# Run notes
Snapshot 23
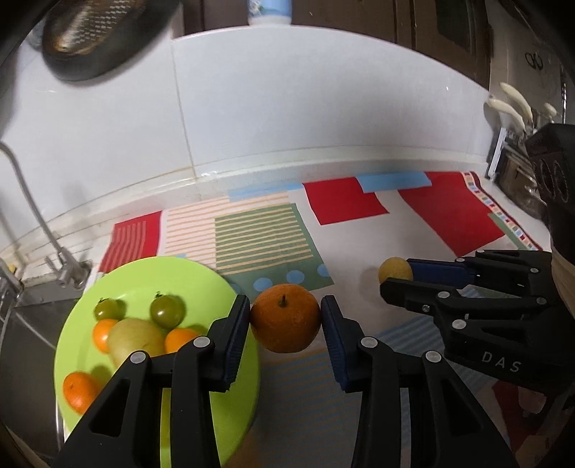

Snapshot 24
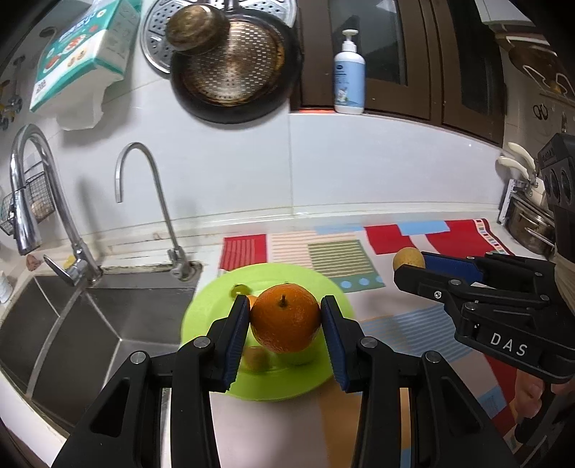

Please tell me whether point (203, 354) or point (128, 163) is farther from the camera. point (128, 163)
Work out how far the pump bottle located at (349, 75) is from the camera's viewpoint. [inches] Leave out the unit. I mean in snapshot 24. 12.2
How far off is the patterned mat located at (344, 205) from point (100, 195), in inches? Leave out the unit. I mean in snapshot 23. 14.7
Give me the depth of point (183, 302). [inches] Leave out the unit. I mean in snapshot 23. 7.1
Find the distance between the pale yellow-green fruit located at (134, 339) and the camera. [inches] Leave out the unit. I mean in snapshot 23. 4.5
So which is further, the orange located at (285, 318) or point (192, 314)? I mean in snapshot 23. point (192, 314)
